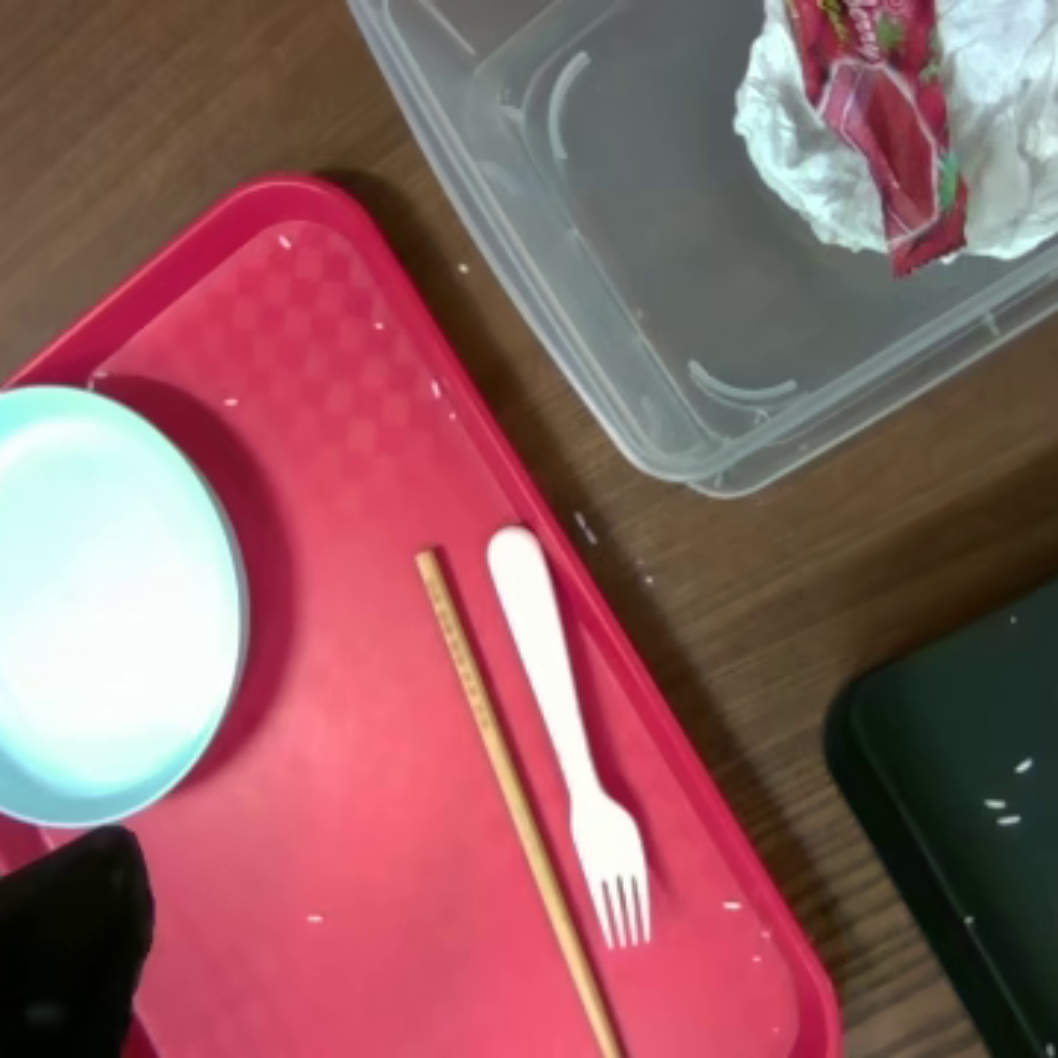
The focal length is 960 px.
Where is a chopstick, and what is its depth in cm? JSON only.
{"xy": [427, 556], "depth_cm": 37.2}
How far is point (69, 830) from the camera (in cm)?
42.1
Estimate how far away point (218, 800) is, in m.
0.40
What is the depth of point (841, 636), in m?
0.34
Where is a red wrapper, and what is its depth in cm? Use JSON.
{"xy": [886, 104], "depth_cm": 29.1}
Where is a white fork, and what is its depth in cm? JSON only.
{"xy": [609, 850], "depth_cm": 35.7}
